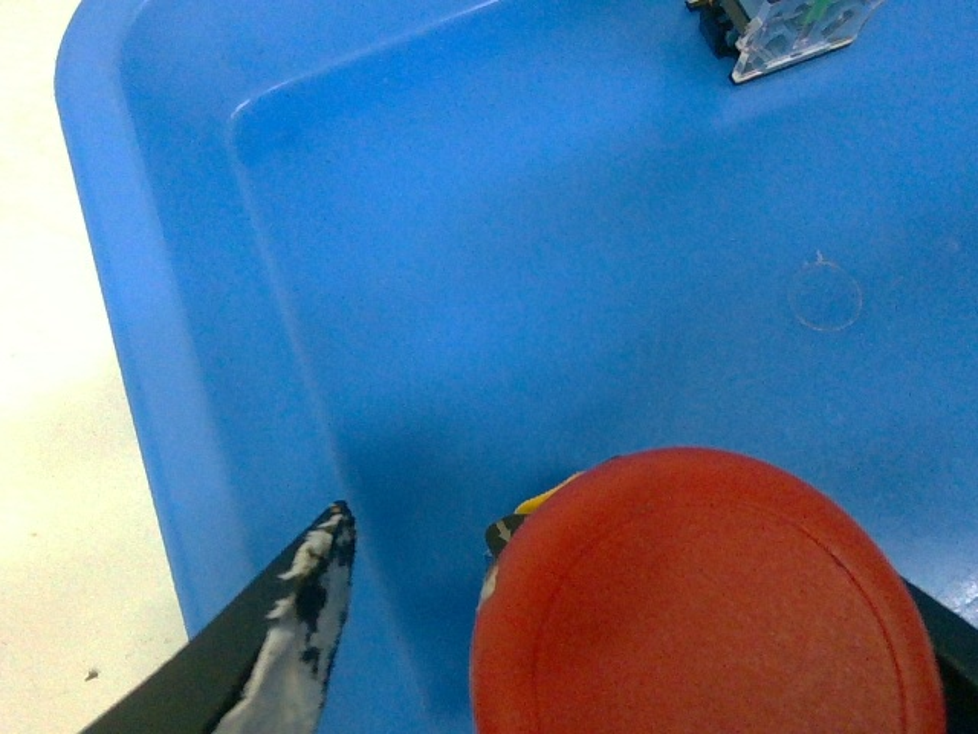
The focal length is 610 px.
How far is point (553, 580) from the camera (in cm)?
5.4
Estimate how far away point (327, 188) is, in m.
0.150
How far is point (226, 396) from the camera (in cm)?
11.2
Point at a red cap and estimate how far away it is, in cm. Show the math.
Location: (703, 597)
Opposite edges: (495, 591), (908, 591)
Apparent size = 908 - 495 = 413 px
Actual size ≈ 3.8 cm
Depth = focal length · actual size / apparent size = 610 · 3.8 / 413 = 5.6 cm
